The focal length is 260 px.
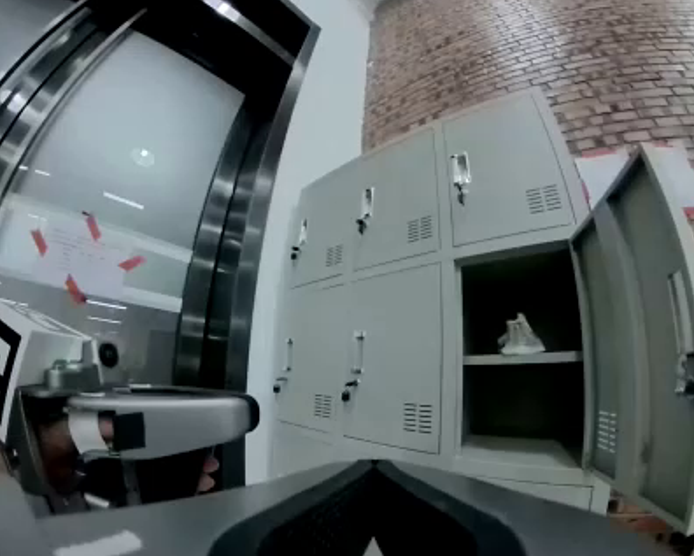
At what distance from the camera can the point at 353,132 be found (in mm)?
1585

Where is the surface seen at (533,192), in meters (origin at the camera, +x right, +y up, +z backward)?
(0.386, 0.200, -0.484)

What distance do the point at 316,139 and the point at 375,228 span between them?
2.715 feet

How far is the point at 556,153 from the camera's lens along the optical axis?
0.472 meters

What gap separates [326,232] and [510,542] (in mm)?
889

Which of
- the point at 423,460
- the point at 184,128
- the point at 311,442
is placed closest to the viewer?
the point at 423,460

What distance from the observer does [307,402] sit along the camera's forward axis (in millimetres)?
714

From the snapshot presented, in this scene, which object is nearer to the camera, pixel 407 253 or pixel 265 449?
pixel 407 253

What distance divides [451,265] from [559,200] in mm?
269

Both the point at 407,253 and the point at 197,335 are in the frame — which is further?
the point at 197,335

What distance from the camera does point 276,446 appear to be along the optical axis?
0.753 meters

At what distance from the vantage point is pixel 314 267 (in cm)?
87.6

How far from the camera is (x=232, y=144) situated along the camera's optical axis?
3.838 feet

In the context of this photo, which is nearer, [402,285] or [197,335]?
[402,285]

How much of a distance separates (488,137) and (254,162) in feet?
2.814

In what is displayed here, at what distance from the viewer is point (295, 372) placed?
2.581ft

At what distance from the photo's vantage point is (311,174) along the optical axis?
1.225 metres

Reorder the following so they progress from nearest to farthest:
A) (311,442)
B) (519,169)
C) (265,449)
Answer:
(519,169), (311,442), (265,449)

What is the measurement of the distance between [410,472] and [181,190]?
1226 mm

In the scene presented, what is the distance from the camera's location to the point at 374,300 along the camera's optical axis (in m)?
0.669

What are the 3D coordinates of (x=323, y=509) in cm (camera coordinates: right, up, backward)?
(-1.0, -6.9, -6.1)

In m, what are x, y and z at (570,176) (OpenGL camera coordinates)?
(0.451, 0.237, -0.438)

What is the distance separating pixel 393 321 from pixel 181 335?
73.6cm
